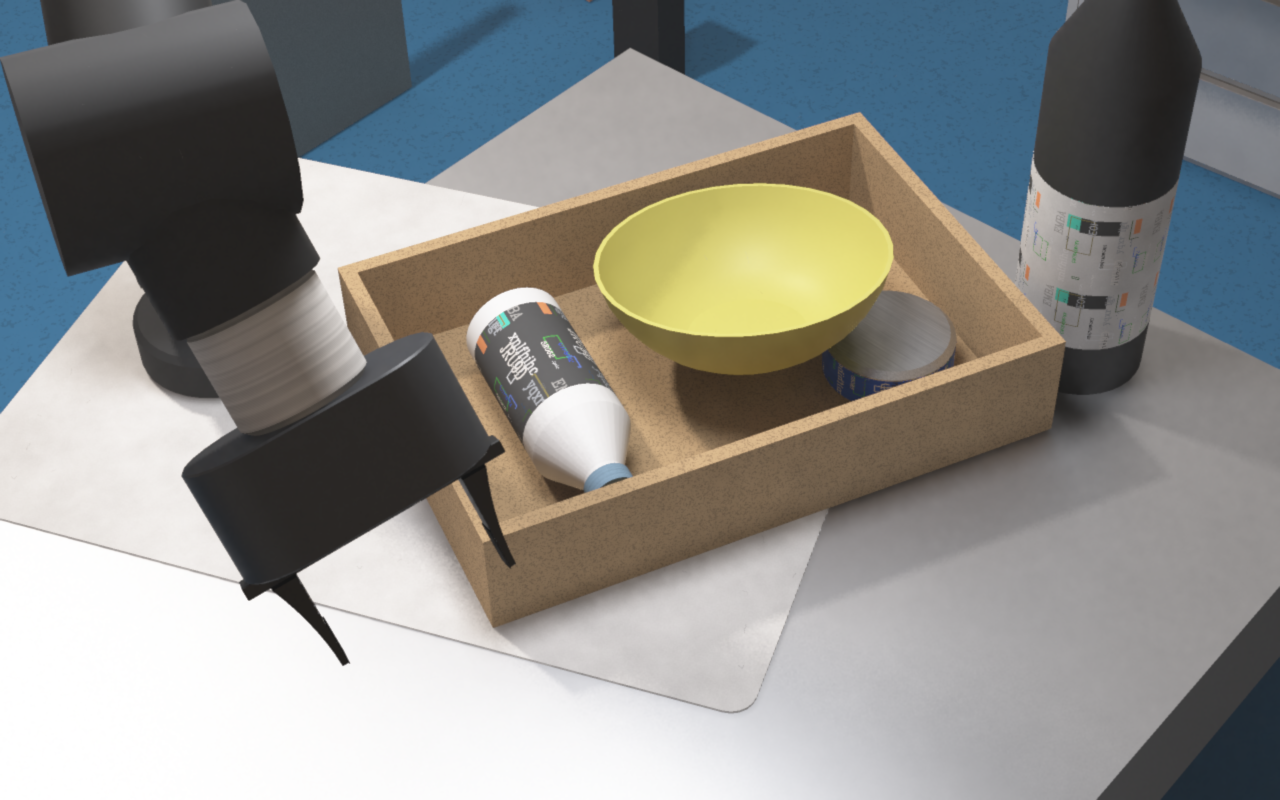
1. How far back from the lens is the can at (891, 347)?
1.28 meters
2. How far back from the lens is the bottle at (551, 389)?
1.22 meters
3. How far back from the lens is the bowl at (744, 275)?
1.35 meters
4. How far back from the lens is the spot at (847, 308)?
1.21 meters
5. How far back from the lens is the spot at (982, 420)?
1.24 meters
